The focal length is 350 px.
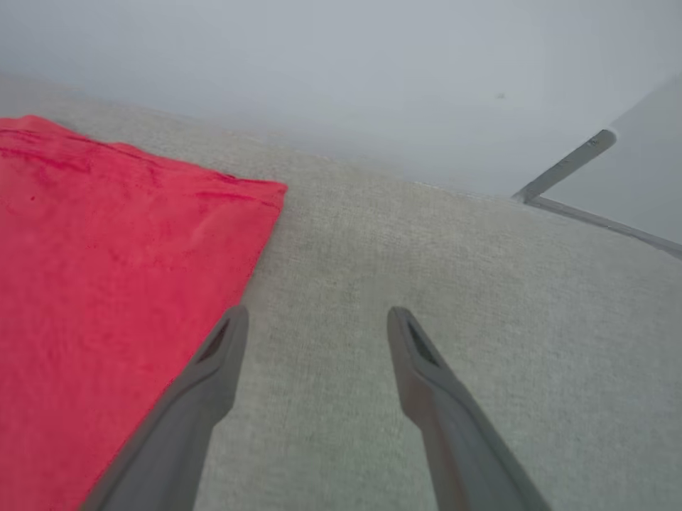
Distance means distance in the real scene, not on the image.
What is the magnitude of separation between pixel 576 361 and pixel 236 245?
232 millimetres

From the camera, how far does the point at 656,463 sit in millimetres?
232

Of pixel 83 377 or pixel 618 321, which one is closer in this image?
pixel 83 377

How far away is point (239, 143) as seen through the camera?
0.775ft

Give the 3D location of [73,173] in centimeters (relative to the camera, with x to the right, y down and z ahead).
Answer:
(-16.7, -5.1, 20.3)

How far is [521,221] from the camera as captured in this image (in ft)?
0.872

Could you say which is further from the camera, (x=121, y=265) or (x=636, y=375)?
(x=636, y=375)

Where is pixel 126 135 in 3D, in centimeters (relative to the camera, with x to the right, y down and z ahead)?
(-14.1, -7.9, 21.8)

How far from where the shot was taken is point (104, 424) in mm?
163

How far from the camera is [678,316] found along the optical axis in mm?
277

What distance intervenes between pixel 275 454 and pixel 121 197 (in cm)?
17.4

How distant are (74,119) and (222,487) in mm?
241

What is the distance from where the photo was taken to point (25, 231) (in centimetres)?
18.4

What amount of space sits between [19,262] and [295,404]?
0.172 m

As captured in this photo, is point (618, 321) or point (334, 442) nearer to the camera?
point (334, 442)

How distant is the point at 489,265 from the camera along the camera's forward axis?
0.245 meters

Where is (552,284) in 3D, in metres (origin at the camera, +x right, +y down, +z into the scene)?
(0.146, 0.020, 0.253)

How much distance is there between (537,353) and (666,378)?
0.107m

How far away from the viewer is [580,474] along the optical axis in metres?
0.217

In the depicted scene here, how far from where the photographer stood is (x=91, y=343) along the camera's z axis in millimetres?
173

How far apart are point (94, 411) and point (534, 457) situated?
245mm
